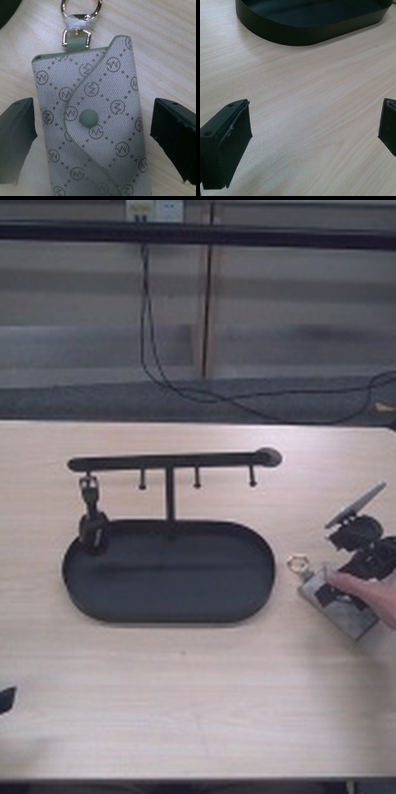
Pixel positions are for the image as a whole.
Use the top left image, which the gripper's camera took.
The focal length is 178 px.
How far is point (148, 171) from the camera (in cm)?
10.6
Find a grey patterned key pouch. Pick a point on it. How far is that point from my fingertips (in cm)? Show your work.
Where the fingertips would meet: at (91, 108), depth ≈ 11.2 cm
Grey patterned key pouch: at (88, 122), depth ≈ 9.9 cm
Forward = object depth - fingertip depth = 9.9 - 11.2 = -1.3 cm
Right of the fingertips ≈ -0.3 cm
Down from the fingertips ≈ 0.7 cm
Distance = √(forward² + right² + down²) = √((-1.3)² + (-0.3)² + 0.7²) = 1.5 cm
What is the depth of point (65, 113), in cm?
10.0
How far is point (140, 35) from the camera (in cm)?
12.3
